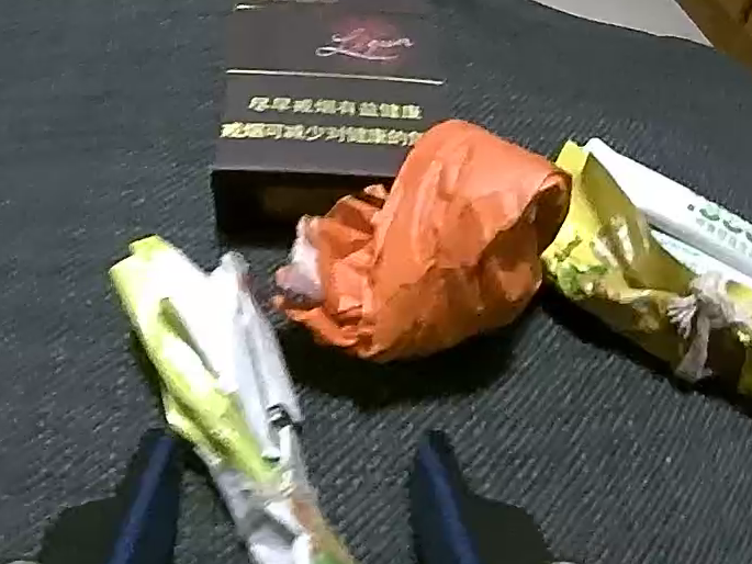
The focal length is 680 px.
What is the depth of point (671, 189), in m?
0.169
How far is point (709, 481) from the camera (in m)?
0.126
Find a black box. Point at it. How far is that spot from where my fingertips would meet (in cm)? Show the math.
Where the fingertips would meet: at (297, 463), depth: about 13.1 cm
Black box: at (329, 53), depth: about 16.6 cm
Ahead = object depth - fingertip depth = 16.6 - 13.1 = 3.5 cm
Right of the fingertips: about 0.8 cm
Down from the fingertips: about -9.4 cm
Straight-line distance = sqrt(ahead^2 + right^2 + down^2) = sqrt(3.5^2 + 0.8^2 + (-9.4)^2) = 10.1 cm
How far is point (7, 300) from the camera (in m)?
0.148
